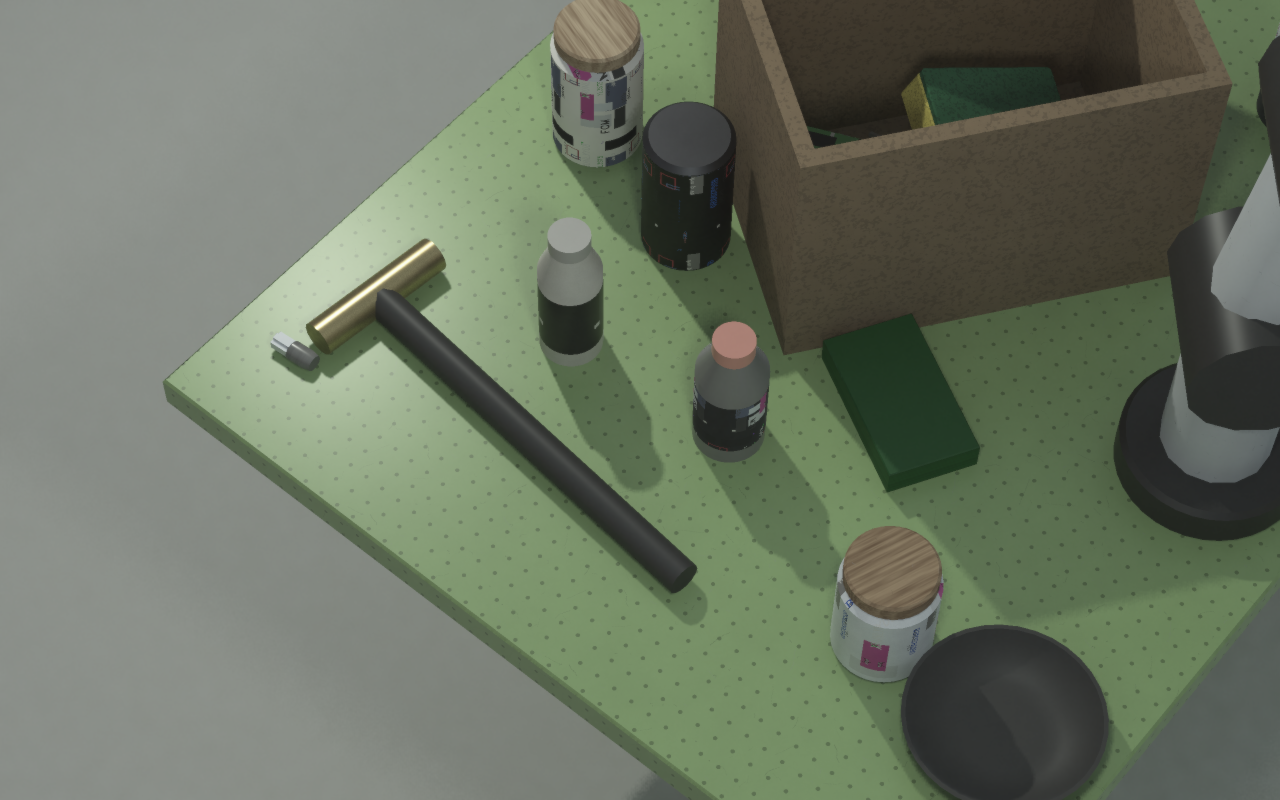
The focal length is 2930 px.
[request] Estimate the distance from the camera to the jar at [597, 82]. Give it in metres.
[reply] I'd say 2.10 meters.
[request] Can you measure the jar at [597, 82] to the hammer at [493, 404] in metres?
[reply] Close to 0.25 meters.
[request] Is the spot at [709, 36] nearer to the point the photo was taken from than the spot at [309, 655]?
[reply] Yes.
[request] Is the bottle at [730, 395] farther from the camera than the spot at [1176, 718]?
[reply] No.
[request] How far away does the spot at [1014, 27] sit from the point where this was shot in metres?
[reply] Approximately 2.16 meters.
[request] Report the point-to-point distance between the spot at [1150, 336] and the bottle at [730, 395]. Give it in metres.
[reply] 0.34 meters
